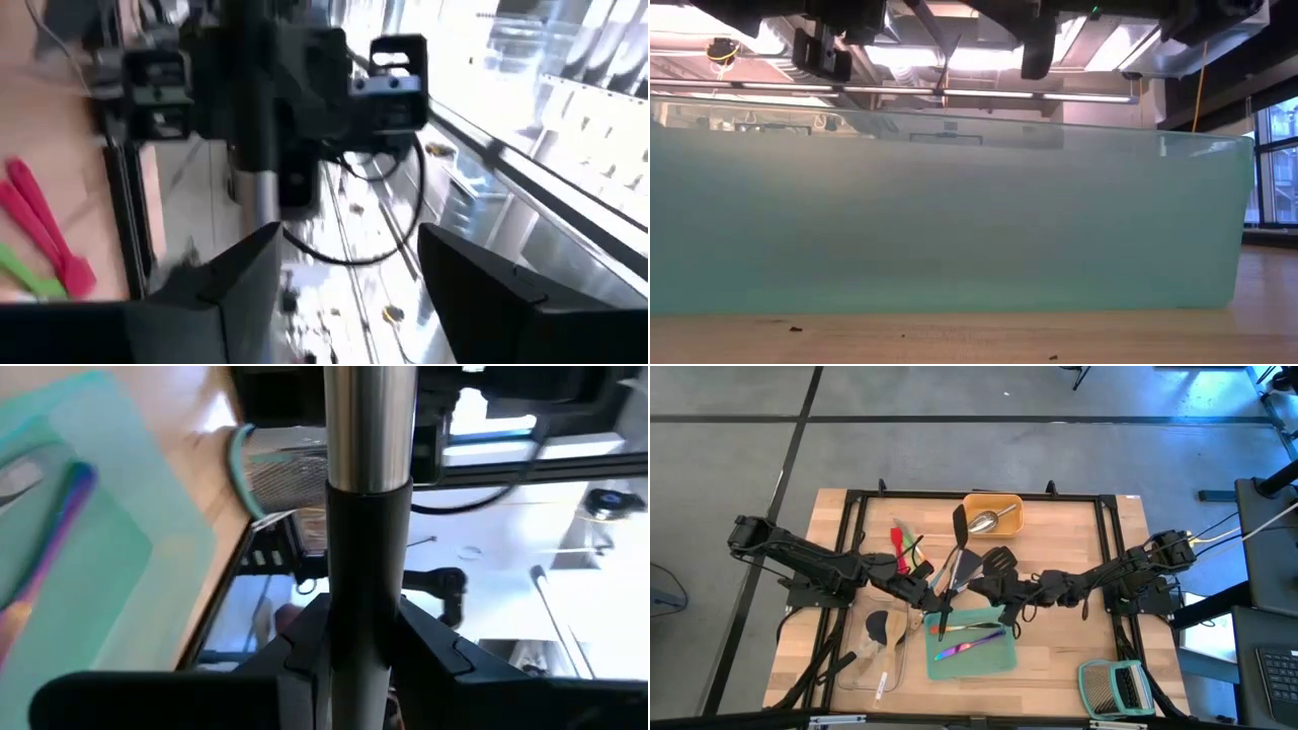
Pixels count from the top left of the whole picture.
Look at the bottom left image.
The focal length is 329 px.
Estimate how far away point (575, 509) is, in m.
3.057
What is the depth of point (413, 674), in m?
0.079
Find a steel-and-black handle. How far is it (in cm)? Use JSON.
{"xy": [369, 486], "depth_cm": 6.6}
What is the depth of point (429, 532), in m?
3.473
